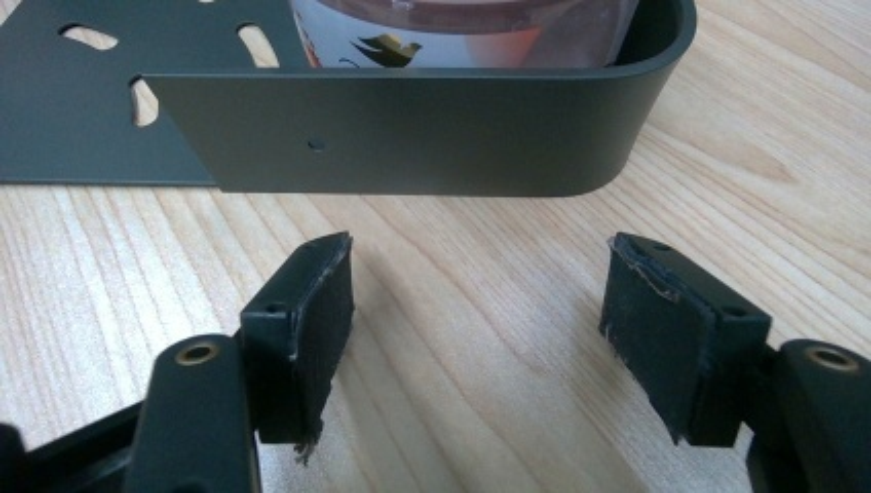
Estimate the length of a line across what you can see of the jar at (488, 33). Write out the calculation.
True size ≈ 7.7 cm
Edge pixels: (300, 33), (625, 33)
Apparent size = 625 − 300 = 325 px
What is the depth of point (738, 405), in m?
0.06
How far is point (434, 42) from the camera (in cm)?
8.9
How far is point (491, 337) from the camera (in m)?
0.11
